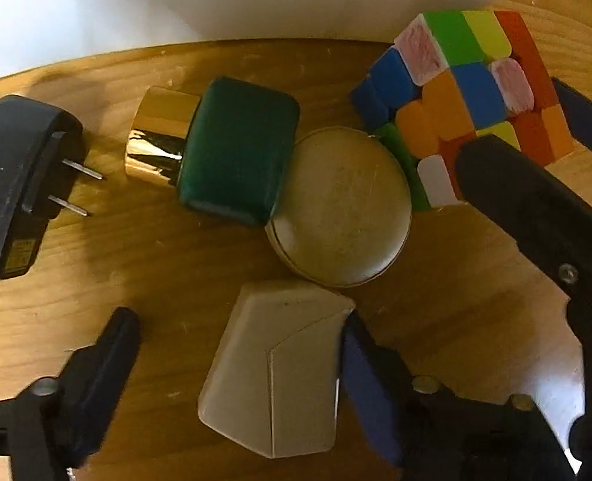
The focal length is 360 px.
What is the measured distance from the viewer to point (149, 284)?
0.412ft

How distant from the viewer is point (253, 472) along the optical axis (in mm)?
138

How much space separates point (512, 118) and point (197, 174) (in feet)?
0.345

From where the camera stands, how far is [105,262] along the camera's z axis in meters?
0.121

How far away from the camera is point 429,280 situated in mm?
155

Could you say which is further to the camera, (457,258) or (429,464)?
(457,258)

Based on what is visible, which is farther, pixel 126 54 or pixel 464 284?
pixel 464 284

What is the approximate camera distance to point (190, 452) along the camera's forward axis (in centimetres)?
13.1

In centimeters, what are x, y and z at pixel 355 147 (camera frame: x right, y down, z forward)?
(2.2, -3.3, 12.6)

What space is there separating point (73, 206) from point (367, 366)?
112 millimetres

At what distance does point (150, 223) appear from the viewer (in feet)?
0.411

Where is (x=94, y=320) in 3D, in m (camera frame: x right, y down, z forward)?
(-0.076, 0.032, 0.121)

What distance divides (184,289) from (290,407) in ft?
0.191

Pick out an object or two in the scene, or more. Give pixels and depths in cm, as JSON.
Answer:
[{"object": "round tin", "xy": [343, 211], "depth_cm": 12.3}, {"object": "black plug adapter", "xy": [16, 188], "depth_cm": 9.0}, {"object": "angular white block", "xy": [273, 375], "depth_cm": 11.4}, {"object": "gold cap", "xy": [161, 137], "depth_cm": 10.4}]

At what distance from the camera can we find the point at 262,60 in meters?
0.135

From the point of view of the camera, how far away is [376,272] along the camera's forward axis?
12.8 cm

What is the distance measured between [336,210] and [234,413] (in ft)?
0.256

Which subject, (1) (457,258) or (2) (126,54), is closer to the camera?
(2) (126,54)
